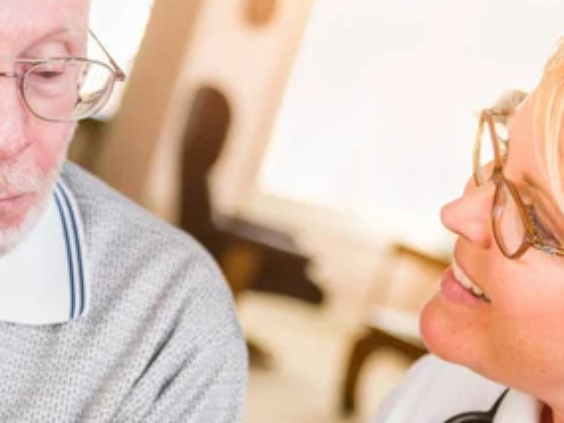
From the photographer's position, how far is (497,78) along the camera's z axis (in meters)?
3.33

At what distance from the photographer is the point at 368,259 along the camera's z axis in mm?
3438

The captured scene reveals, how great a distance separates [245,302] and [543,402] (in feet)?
6.93

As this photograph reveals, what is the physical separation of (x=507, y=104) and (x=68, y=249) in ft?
1.73

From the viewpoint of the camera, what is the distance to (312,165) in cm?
342

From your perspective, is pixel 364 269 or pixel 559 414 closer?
pixel 559 414

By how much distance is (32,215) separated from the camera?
1404 millimetres

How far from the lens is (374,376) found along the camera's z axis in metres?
3.48

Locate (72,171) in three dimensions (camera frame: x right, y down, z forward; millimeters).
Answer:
(-271, -51, 1684)

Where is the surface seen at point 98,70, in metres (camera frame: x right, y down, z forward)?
(-0.21, -0.16, 1.48)

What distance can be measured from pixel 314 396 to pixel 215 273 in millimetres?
1920

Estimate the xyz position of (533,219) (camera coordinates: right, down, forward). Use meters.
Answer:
(0.24, 0.01, 1.27)

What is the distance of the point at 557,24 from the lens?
3.35 m

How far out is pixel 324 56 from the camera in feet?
11.1

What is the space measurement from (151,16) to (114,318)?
195cm

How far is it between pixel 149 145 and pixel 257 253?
40cm

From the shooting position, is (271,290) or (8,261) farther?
(271,290)

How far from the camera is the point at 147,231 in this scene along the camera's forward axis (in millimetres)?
1599

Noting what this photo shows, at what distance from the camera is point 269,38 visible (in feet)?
11.2

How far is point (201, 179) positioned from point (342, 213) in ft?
1.27

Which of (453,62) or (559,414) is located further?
(453,62)
